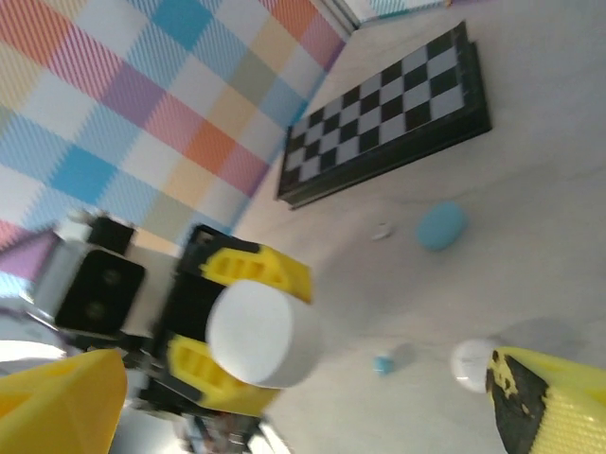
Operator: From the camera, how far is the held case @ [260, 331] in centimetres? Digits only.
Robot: 15.1
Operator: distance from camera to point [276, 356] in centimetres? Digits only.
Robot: 14.1
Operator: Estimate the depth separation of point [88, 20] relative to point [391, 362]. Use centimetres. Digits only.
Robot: 19.9
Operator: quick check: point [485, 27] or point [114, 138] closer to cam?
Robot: point [485, 27]
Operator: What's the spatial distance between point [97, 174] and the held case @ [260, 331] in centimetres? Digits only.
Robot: 66.5
